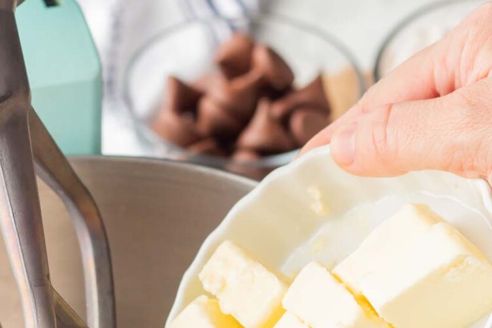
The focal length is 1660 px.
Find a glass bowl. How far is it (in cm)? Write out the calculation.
Position in the image: (199, 55)
Edges: (124, 90), (352, 57)
Size in pixels = √((352 - 124)² + (90 - 57)²) = 230 px
True size ≈ 11.9 cm
Distance = focal length · true size / size in pixels = 1660 · 11.9 / 230 = 85.9 cm
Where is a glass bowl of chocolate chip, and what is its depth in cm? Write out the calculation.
Position in the image: (238, 90)
Edges: (126, 102), (363, 79)
Size in pixels = √((363 - 126)² + (102 - 79)²) = 238 px
True size ≈ 11.9 cm
Distance = focal length · true size / size in pixels = 1660 · 11.9 / 238 = 83.0 cm
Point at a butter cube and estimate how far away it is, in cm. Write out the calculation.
Position in the image: (420, 276)
Edges: (362, 244), (489, 311)
Size in pixels = √((489 - 362)² + (311 - 244)²) = 144 px
True size ≈ 4.4 cm
Distance = focal length · true size / size in pixels = 1660 · 4.4 / 144 = 50.7 cm
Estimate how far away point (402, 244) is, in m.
0.508
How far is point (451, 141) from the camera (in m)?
0.508
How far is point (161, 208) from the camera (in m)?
0.617
